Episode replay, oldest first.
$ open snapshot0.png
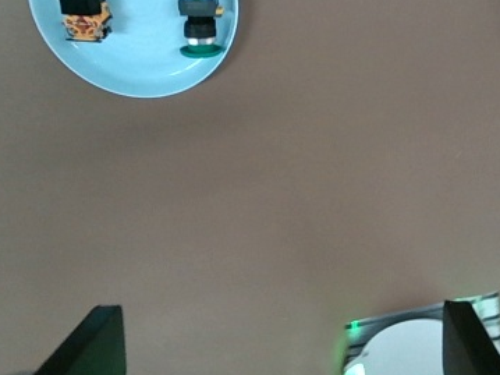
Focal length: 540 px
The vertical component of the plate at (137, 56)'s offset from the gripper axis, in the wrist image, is 3.2 in up.
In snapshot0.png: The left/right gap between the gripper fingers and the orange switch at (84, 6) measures 7.7 in to the left.
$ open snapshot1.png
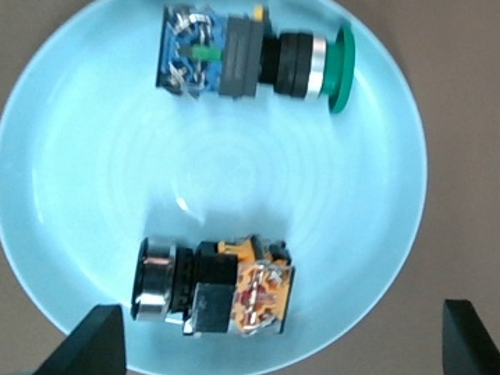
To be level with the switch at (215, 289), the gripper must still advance 2.4 in.
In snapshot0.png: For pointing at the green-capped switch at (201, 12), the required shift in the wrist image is up.
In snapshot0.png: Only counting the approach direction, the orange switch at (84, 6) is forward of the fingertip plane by 12.3 in.
